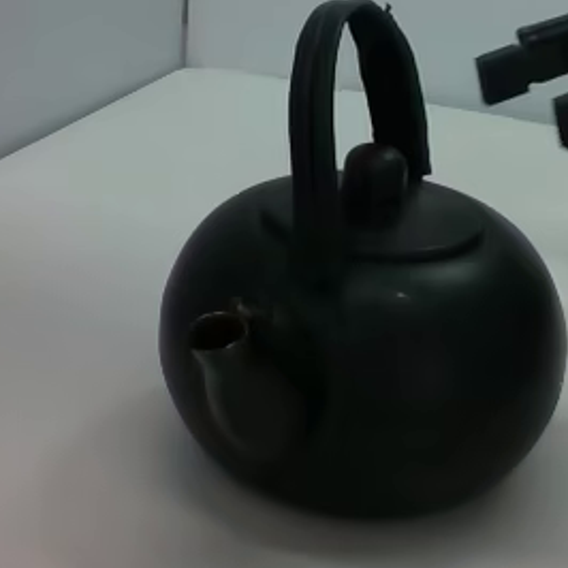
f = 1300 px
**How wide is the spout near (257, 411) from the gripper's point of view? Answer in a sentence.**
The width of the spout near (257, 411) is 21 mm.

